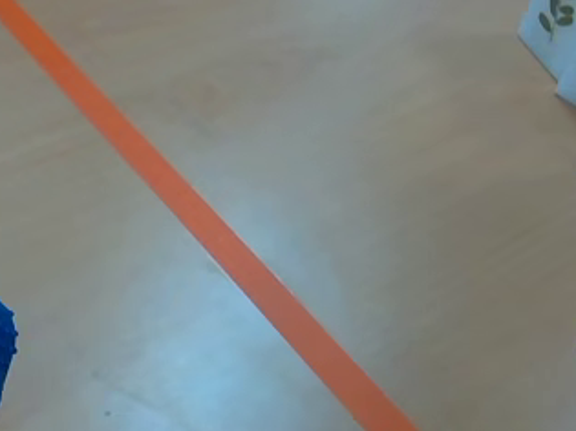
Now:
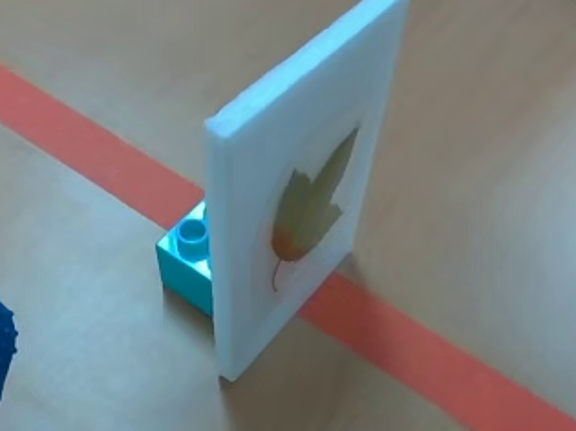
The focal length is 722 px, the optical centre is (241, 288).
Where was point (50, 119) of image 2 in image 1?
[239, 257]
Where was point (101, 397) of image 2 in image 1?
out of view
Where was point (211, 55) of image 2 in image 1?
[353, 237]
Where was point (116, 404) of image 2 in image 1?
out of view
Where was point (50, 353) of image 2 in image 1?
[206, 406]
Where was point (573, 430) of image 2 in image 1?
out of view
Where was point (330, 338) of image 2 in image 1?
out of view
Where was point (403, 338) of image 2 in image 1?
out of view
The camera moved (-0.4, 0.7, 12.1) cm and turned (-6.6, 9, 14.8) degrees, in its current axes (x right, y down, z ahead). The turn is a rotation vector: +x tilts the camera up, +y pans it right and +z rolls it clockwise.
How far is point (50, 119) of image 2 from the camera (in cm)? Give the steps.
Same point in image 1: (239, 257)
Lens distortion: small
With the camera's turn undone = (239, 257) rotated by (6.6, -9, -14.8) degrees = (106, 189)
Shift in y = 189 - 119 = 70 px
Pixels from centre = 189 - 288 = -99 px
Depth = (focal length * move down - pixels from centre * move ahead) / shift = (722 * 0.7 - (-99) * 12.1) / 70 = (505.4 - (-1197.9)) / 70 = 1703.3 / 70 = 24.3 cm
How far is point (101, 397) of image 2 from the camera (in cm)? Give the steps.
Same point in image 1: out of view, so can't triangulate
Estimated depth ~ 19.0 cm
